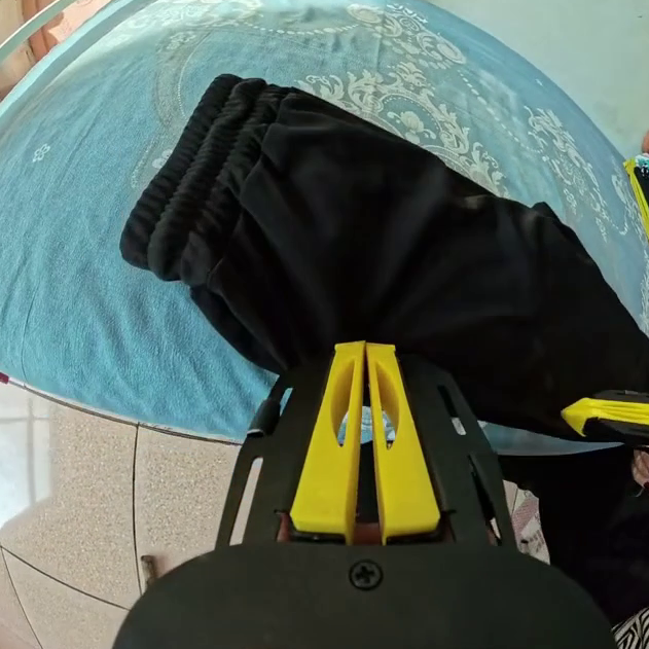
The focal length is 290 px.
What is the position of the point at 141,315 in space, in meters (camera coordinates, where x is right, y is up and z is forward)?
(-0.169, 0.012, 0.241)

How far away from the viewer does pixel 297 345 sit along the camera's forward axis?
24.1cm

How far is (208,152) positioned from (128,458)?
1050mm

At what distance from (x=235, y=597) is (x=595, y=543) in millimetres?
721

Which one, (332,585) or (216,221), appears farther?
(216,221)

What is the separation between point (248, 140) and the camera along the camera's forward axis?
0.242m

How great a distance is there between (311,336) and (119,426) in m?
0.999

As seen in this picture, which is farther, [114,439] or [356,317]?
[114,439]

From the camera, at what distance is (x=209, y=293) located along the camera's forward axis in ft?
0.753

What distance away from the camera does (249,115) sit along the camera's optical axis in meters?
0.248

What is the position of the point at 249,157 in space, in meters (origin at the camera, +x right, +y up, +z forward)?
(-0.071, 0.151, 0.240)

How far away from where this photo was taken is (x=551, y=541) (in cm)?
42.2

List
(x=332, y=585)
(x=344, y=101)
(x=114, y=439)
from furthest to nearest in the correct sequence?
(x=114, y=439)
(x=344, y=101)
(x=332, y=585)

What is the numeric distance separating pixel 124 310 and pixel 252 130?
0.665 feet

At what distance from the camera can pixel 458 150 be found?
39.9 cm

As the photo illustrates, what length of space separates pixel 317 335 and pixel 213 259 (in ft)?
0.343

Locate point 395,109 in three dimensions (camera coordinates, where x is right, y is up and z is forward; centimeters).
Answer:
(9.9, 34.7, 38.7)

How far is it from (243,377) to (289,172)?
0.611 ft

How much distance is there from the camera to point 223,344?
0.246 meters

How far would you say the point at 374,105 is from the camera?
0.378 metres

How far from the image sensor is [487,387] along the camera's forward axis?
0.281 m

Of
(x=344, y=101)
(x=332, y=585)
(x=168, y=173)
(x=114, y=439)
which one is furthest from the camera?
(x=114, y=439)
